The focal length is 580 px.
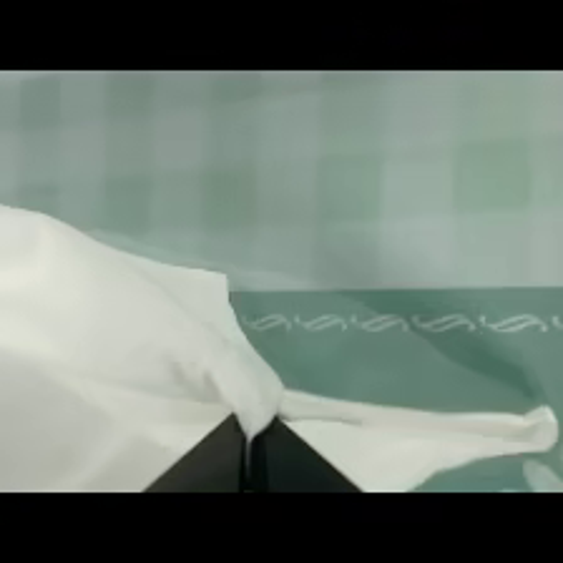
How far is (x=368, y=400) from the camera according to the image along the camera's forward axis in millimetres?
346

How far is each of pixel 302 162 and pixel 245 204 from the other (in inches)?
1.83

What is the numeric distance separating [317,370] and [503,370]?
0.105 meters

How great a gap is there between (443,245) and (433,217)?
1.8 centimetres

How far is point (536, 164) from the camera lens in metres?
0.322

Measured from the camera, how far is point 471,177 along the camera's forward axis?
0.333 meters

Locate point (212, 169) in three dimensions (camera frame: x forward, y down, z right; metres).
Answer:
(0.393, -0.098, -0.022)

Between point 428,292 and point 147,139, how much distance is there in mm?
225

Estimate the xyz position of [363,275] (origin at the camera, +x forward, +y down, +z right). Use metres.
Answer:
(0.352, -0.023, 0.073)

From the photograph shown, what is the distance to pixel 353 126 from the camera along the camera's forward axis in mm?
357

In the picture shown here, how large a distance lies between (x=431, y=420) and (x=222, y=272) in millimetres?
160

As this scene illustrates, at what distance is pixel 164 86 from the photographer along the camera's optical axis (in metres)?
0.411

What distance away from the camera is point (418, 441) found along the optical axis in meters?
0.320

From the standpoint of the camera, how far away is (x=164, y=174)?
16.02 inches

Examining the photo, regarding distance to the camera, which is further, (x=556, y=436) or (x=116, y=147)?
(x=116, y=147)

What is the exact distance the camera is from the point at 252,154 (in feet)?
1.251

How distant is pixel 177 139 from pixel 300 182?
0.323 feet

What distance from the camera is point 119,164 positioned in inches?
16.64

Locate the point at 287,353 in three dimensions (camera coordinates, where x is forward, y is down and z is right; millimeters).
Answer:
(366, 26, 28)
